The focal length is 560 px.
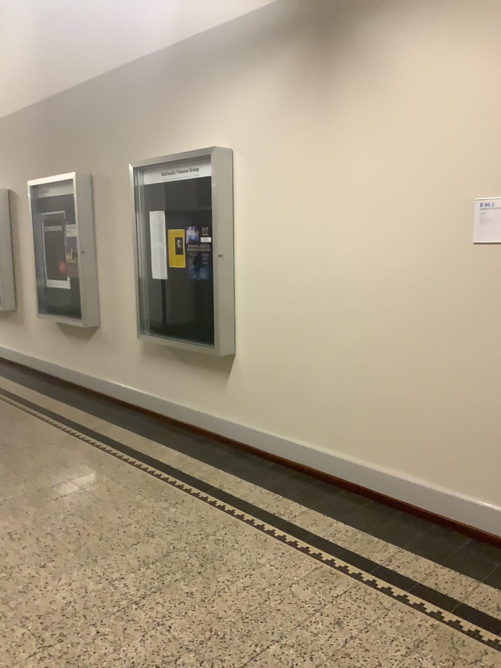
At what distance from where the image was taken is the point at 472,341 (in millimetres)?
2859

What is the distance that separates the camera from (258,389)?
13.2ft

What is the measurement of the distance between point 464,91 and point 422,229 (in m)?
0.69

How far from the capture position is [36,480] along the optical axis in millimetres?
3672

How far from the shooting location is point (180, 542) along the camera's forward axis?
288cm

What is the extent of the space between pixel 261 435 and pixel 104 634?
1.99m

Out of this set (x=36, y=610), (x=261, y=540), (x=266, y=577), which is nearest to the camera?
(x=36, y=610)

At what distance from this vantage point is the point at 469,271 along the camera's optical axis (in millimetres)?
2816

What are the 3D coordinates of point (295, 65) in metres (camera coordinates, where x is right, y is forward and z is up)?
(0.28, 3.46, 1.63)

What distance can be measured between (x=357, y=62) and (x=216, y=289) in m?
1.73

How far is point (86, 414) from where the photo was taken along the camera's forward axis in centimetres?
493

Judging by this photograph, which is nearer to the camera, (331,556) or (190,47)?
(331,556)

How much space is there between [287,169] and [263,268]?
68 centimetres

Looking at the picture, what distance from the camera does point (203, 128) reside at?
13.5 feet

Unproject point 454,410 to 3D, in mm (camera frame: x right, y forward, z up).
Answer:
(1091, 2971, -443)

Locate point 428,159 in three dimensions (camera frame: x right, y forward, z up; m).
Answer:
(0.93, 2.90, 0.87)

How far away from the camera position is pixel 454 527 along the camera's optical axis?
2977mm

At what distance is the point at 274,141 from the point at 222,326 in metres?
1.33

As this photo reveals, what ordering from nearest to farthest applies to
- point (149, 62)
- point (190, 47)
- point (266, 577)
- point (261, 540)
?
point (266, 577)
point (261, 540)
point (190, 47)
point (149, 62)

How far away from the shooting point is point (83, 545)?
2.87 meters

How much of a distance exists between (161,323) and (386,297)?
211cm

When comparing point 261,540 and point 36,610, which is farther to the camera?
point 261,540

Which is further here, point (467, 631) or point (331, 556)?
point (331, 556)
